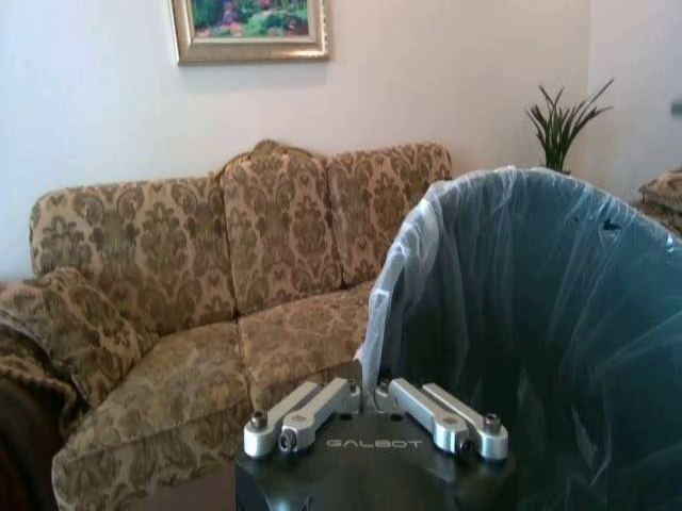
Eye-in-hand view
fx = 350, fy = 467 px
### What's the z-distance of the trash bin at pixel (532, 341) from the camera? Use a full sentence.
From the lens, the trash bin at pixel (532, 341) is about 27.7 cm away.

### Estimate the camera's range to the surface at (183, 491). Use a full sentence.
The surface at (183, 491) is at a depth of 66.4 cm.

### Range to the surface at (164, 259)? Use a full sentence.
The surface at (164, 259) is at a depth of 148.3 cm.

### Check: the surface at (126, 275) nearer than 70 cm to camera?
no

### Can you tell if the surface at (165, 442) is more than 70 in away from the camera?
no

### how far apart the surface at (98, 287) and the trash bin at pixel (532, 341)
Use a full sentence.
The distance of the surface at (98, 287) from the trash bin at pixel (532, 341) is about 158.8 cm.

